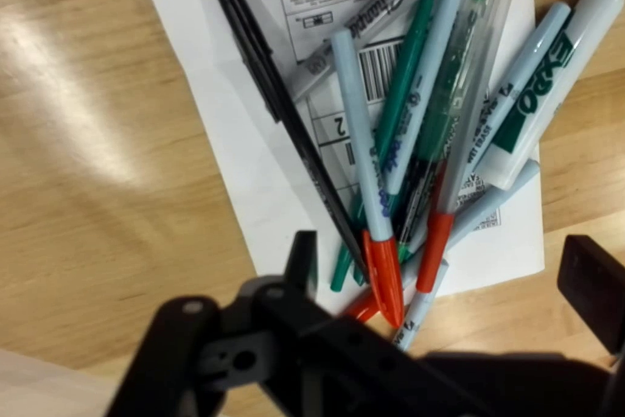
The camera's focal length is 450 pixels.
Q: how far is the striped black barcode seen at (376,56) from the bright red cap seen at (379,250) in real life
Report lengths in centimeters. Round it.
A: 9
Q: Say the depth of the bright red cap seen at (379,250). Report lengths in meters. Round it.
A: 0.20
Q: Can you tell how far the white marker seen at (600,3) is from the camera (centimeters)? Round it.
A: 19
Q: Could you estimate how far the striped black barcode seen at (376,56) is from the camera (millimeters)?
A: 191
